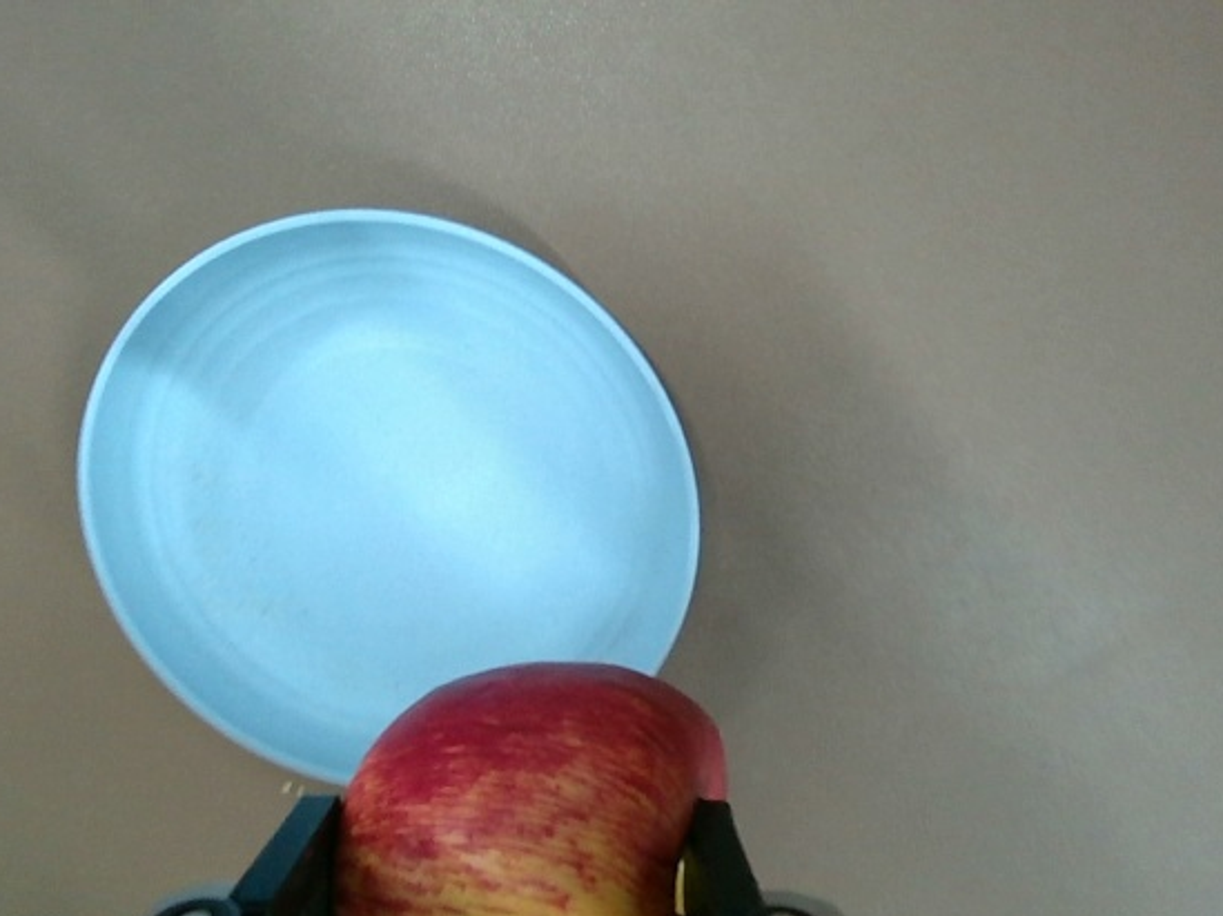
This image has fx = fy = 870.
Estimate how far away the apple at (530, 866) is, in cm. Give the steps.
Physical size ≈ 5.3 cm
Opposite edges: (337, 866), (678, 866)
Size in pixels = 678 - 337 = 341 px
Depth = focal length × physical size / size in pixels = 870 × 5.3 / 341 = 13.5 cm
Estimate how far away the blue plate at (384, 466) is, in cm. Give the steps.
Physical size ≈ 19.6 cm
Opposite edges: (100, 577), (653, 378)
Size in pixels = √((653 - 100)² + (577 - 378)²) = 588 px
Depth = focal length × physical size / size in pixels = 870 × 19.6 / 588 = 29.0 cm
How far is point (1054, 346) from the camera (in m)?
0.276
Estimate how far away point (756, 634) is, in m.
0.318
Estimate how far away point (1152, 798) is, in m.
0.338
